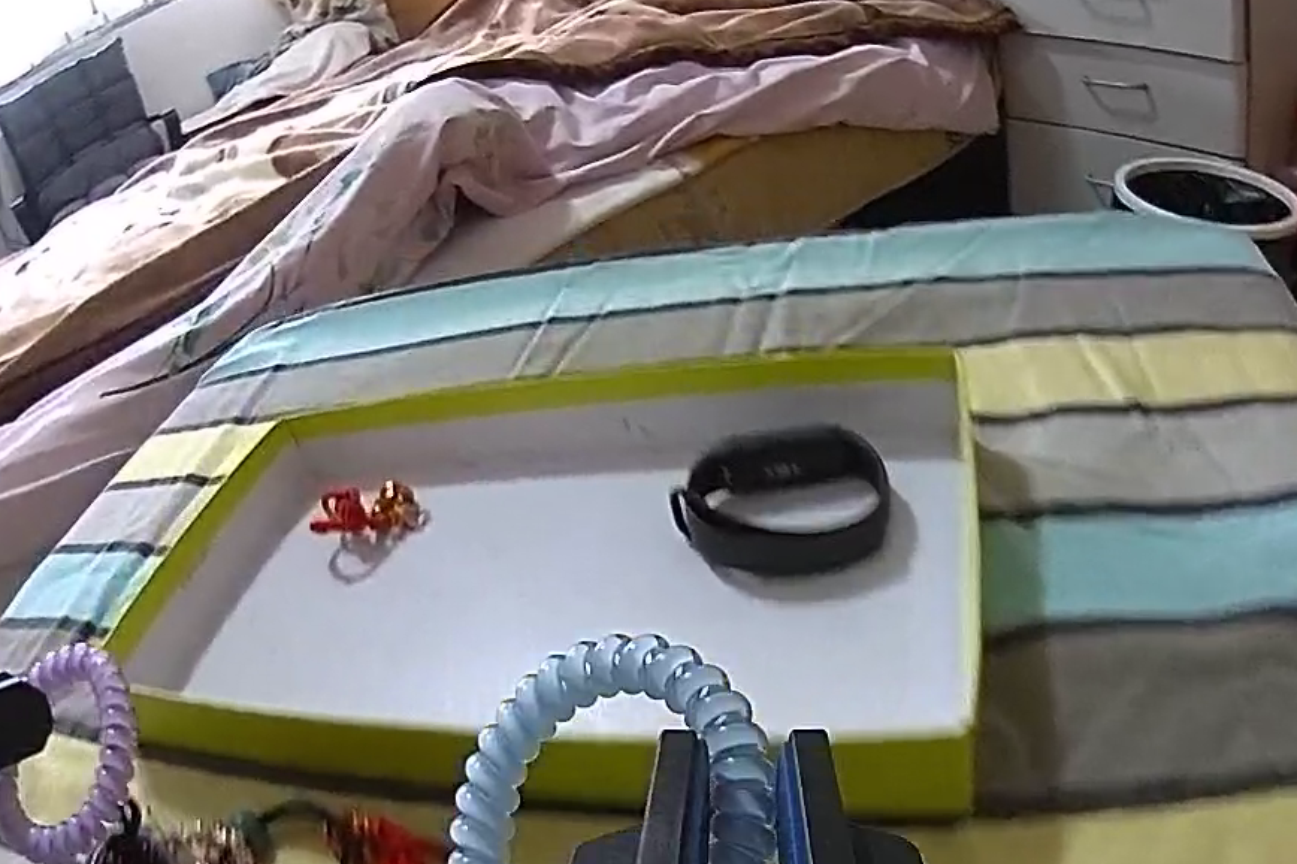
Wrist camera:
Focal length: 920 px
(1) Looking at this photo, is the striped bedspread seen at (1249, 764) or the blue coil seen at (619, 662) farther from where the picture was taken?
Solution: striped bedspread
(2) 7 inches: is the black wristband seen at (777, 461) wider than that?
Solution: No
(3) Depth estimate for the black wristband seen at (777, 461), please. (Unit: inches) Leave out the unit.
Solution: 11.5
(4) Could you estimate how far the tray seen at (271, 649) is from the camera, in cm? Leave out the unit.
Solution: 29.3
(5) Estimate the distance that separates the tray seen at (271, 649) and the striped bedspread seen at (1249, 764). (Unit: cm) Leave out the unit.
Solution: 30.4
